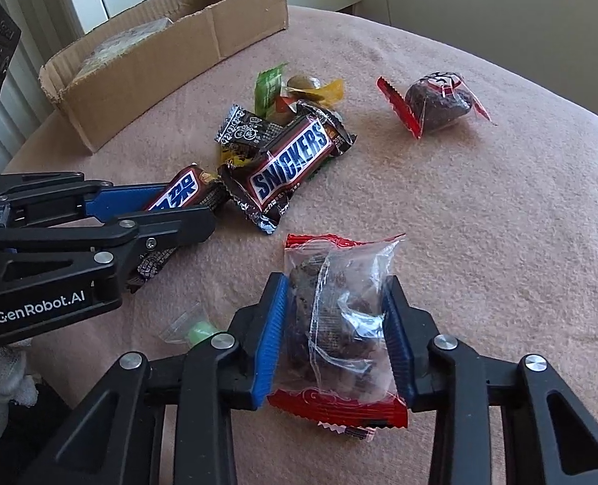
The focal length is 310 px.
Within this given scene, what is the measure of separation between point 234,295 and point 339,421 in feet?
0.244

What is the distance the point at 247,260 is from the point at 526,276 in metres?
0.142

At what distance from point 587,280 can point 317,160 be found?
172 mm

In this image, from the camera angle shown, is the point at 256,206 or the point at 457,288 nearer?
the point at 457,288

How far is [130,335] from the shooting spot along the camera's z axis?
13.6 centimetres

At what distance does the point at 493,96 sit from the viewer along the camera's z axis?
196 millimetres

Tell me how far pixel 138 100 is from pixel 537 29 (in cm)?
69.0

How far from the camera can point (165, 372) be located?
7.4 centimetres

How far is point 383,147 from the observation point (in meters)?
0.180

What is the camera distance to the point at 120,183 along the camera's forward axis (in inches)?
7.33

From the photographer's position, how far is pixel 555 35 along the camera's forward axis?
0.345 metres

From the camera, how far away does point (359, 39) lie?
249 mm

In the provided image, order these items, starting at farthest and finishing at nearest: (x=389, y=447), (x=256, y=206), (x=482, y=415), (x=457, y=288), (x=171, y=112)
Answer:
(x=171, y=112), (x=256, y=206), (x=457, y=288), (x=389, y=447), (x=482, y=415)

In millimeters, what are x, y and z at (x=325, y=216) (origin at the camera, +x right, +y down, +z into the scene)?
(14, -13, 160)

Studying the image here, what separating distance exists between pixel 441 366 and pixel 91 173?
0.816 feet

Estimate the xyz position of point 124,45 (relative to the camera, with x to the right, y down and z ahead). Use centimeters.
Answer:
(-18.1, -18.6, 22.8)

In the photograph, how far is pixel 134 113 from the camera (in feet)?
0.723

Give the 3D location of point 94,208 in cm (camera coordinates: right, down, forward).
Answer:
(-10.5, -1.4, 13.4)

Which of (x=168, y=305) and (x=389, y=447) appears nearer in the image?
(x=389, y=447)

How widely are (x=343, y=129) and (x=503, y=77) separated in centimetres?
18.0

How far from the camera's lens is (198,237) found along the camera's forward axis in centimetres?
14.6

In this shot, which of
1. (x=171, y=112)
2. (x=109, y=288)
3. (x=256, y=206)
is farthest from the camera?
(x=171, y=112)

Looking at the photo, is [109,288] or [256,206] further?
[256,206]
